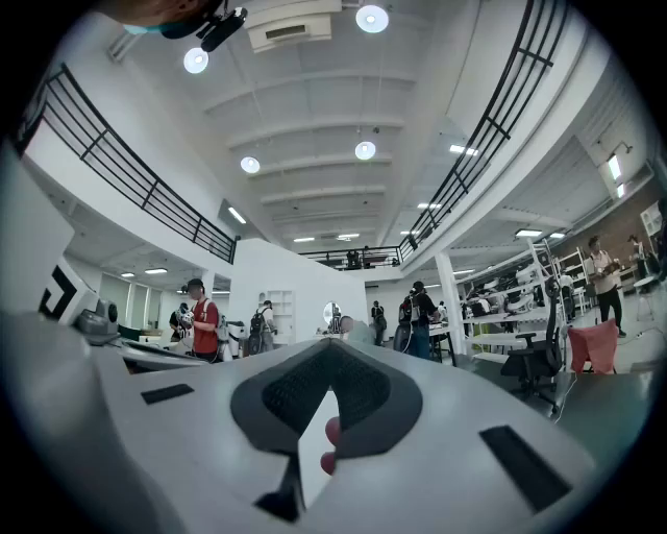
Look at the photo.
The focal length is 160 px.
What's the range from the camera to the spot at pixel (251, 178)? Answer in centimetres. A rough figure will do. Use a full sentence. Answer: From the viewpoint of this photo, the spot at pixel (251, 178) is 501 cm away.
what depth is the spot at pixel (322, 219) at
Answer in centimetres. A rough figure will do. Use a full sentence. Answer: The distance from the camera to the spot at pixel (322, 219) comes out to 727 cm.
which one is more distant the spot at pixel (339, 146) or the spot at pixel (363, 179)
Use a full sentence. Answer: For the spot at pixel (339, 146) versus the spot at pixel (363, 179), the deeper object is the spot at pixel (363, 179).
How far is the spot at pixel (327, 225) from where the picture was taken? Answer in centimetres. A rough figure will do. Use a full sentence. Answer: The camera sees the spot at pixel (327, 225) at a depth of 769 cm.
Tell me the distance between the spot at pixel (339, 146) and the spot at pixel (327, 225). Answer in centimetres. A rough figure will do. Use a full sentence. Answer: A straight line from the spot at pixel (339, 146) to the spot at pixel (327, 225) would be 389 cm long.
Tell me the distance from the camera to the spot at pixel (271, 177). Answer in centimetres. A rough figure will do. Use a full sentence. Answer: The estimated depth of the spot at pixel (271, 177) from the camera is 510 cm.
Tell me how far into the scene the spot at pixel (440, 156) sits, measured from the camera. Answer in centimetres. A rough figure will do. Use a full sentence. Answer: The camera sees the spot at pixel (440, 156) at a depth of 408 cm.
How far apart, point to point, are the spot at pixel (251, 178) and the spot at pixel (440, 156)? Answer in centimetres. A rough figure will do. Use a full sentence. Answer: Measured point to point, the spot at pixel (251, 178) and the spot at pixel (440, 156) are 667 cm apart.
